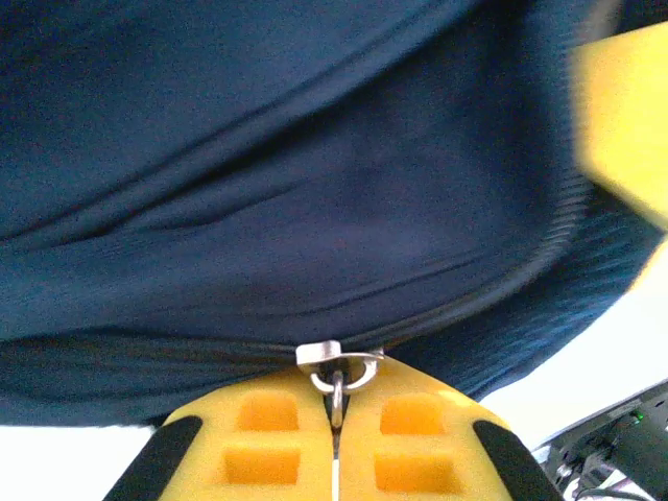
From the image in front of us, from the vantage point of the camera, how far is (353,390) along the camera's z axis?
2.83 inches

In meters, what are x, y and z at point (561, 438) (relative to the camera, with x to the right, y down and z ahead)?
(0.217, 0.179, 0.380)

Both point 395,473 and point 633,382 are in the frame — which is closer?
point 395,473

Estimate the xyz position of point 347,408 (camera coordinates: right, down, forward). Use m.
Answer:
(0.003, 0.027, 0.068)

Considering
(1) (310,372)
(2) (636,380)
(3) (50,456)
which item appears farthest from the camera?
(2) (636,380)

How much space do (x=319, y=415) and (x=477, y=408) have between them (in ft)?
0.087

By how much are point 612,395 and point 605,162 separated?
418 millimetres

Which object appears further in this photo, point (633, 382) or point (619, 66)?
point (633, 382)

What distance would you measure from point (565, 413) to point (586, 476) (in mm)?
125

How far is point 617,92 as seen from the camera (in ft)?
0.252

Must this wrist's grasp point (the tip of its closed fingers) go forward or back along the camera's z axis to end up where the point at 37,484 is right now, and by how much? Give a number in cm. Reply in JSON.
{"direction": "forward", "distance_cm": 8.4}

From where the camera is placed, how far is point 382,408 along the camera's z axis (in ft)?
0.229

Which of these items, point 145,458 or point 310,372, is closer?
point 145,458

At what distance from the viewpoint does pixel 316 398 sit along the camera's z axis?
7.1cm

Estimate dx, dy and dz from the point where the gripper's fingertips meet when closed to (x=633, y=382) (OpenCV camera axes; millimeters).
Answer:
(302, 104, 308)

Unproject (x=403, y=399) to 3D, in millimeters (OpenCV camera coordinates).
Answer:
(13, 26, 71)

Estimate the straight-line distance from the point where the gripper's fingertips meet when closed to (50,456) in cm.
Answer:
16.1

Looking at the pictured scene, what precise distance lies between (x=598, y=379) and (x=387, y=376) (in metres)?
0.382

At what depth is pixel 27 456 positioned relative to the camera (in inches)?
6.82

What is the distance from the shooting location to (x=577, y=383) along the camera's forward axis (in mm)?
353

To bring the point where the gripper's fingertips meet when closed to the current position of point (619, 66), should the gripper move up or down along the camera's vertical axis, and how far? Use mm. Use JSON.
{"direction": "up", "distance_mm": 65}

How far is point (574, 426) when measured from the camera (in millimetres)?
389

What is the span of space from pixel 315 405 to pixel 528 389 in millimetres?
310

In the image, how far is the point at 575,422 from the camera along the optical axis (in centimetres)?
38.5

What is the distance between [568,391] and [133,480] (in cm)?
39.1

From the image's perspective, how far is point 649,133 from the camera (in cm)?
7.3

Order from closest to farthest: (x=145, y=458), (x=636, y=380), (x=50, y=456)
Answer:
(x=145, y=458) < (x=50, y=456) < (x=636, y=380)
